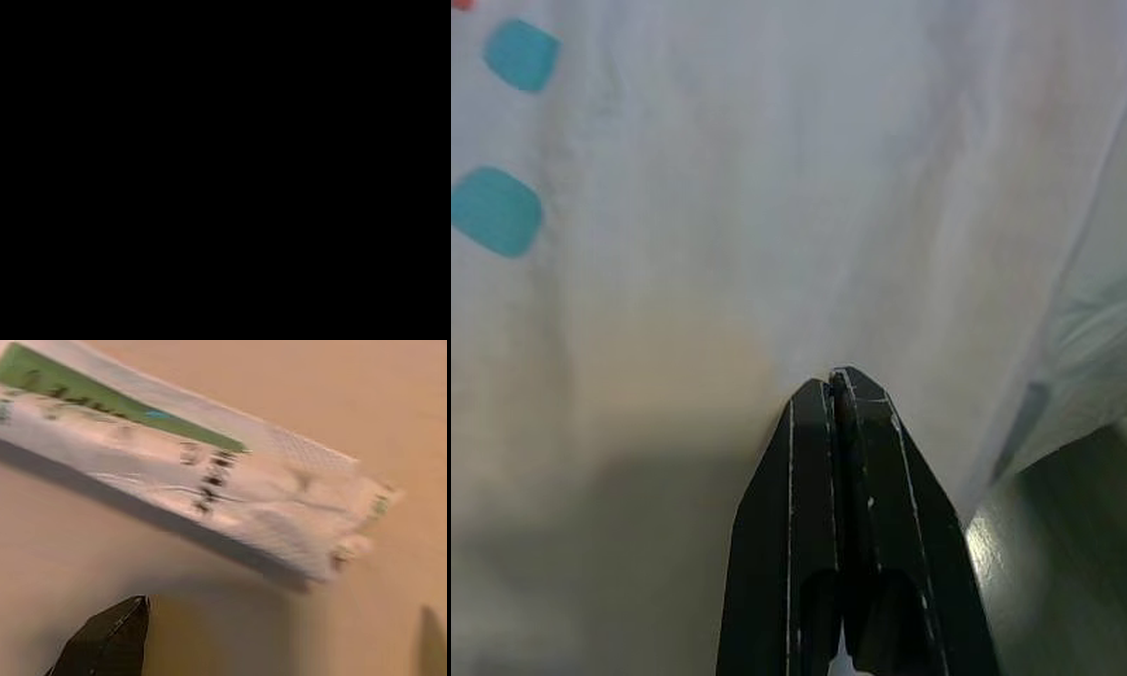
Please tell me the depth of the spot at pixel column 421, row 487 as seen from the camera.
[a] 256 millimetres [b] 457 millimetres [c] 143 millimetres
[c]
What's the length of the vector from the spot at pixel column 16, row 614 to the packet at column 109, row 449?
[a] 39 millimetres [b] 22 millimetres [c] 12 millimetres [d] 71 millimetres
[a]
What's the depth of the packet at column 109, row 449 in this frame?
[a] 56 millimetres [b] 28 millimetres [c] 224 millimetres [d] 113 millimetres
[d]
Taking depth into account, what's the distance between the bare sheet at column 302, row 610 and the spot at pixel column 276, row 541?
18 millimetres.
